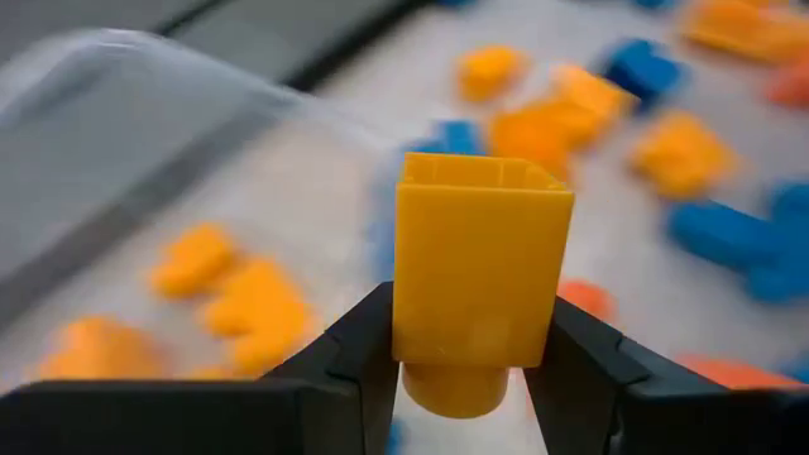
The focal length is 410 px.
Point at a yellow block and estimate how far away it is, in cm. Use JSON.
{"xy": [480, 273], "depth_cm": 7.7}
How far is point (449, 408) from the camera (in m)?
0.090
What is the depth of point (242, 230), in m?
0.322
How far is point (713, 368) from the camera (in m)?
0.270
